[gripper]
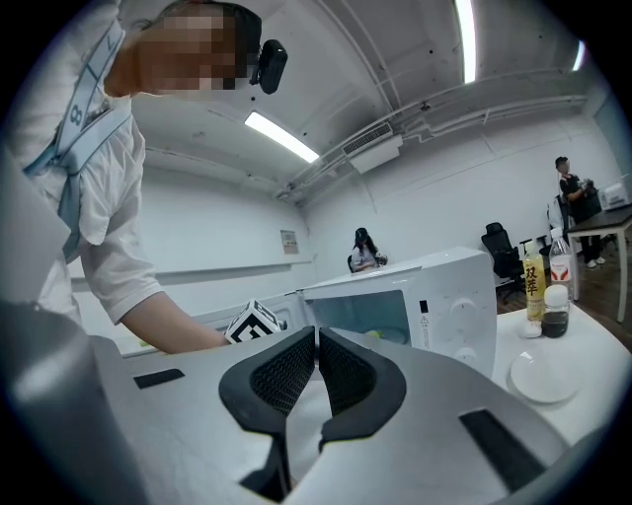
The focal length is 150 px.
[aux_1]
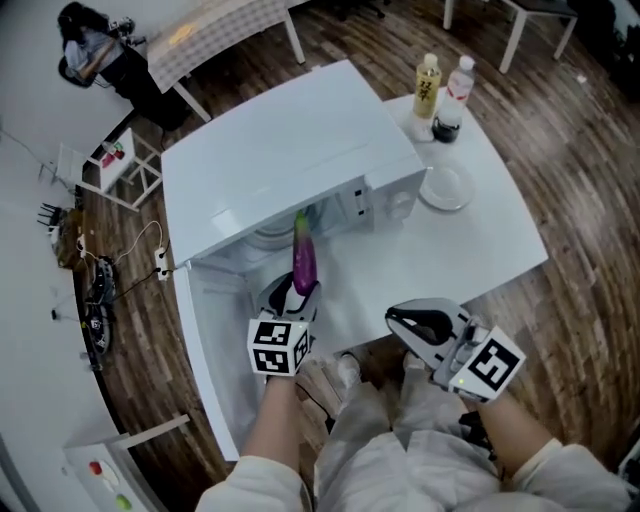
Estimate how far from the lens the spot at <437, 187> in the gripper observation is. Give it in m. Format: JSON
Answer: {"value_m": 2.01}
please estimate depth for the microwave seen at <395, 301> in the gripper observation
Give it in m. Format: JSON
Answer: {"value_m": 0.48}
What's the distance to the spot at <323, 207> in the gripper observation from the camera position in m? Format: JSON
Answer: {"value_m": 3.35}
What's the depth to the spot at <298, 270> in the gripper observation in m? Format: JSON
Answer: {"value_m": 3.17}
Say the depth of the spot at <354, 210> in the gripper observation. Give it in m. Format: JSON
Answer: {"value_m": 2.93}
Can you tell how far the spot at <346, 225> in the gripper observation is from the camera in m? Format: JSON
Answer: {"value_m": 3.04}
